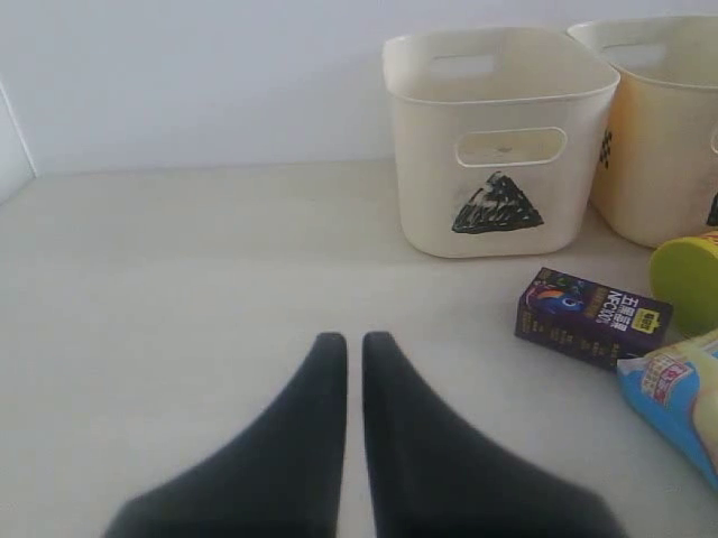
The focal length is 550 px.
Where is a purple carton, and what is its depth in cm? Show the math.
Pixel: (592, 317)
Edge pixels: (580, 360), (602, 284)
Size in pixels = sqrt((602 - 580)^2 + (360 - 284)^2) = 79 px
True size: about 5.5 cm
Depth = focal length * true size / size in pixels = 550 * 5.5 / 79 = 38.3 cm
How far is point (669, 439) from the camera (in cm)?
31.7
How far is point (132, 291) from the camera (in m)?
0.486
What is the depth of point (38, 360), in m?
0.418
